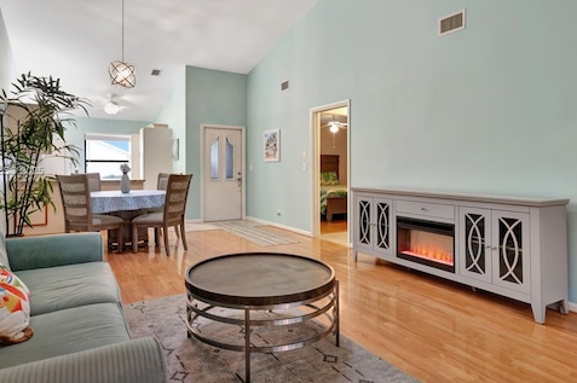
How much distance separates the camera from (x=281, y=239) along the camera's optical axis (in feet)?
17.9

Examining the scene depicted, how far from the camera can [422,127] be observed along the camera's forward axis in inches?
154

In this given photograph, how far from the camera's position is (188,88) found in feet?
22.7

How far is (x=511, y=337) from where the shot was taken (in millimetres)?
2418

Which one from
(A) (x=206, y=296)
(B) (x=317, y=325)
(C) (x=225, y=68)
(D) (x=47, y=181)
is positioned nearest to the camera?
(A) (x=206, y=296)

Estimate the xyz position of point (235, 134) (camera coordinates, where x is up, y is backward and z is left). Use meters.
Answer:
(1.16, -7.47, 1.09)

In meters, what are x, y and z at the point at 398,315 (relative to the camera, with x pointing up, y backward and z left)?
(-0.88, -2.73, -0.78)

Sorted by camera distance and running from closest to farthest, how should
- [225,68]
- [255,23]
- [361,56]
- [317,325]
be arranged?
1. [317,325]
2. [361,56]
3. [255,23]
4. [225,68]

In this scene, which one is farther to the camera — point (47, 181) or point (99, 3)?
point (99, 3)

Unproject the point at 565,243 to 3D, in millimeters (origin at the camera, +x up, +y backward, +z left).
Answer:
(-374, -2821, -2019)

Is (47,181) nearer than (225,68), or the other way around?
(47,181)

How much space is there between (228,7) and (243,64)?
5.97 feet

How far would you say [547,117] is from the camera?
293 cm

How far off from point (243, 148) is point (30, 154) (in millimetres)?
4644

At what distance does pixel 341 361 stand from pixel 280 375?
1.17 feet

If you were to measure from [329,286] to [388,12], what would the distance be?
11.4ft

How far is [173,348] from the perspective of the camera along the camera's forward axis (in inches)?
87.0

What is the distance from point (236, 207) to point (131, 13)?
392cm

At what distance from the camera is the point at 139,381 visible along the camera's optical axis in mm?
943

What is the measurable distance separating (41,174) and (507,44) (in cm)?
434

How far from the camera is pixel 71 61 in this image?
644cm

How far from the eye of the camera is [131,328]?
97.0 inches

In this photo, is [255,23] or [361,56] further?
[255,23]
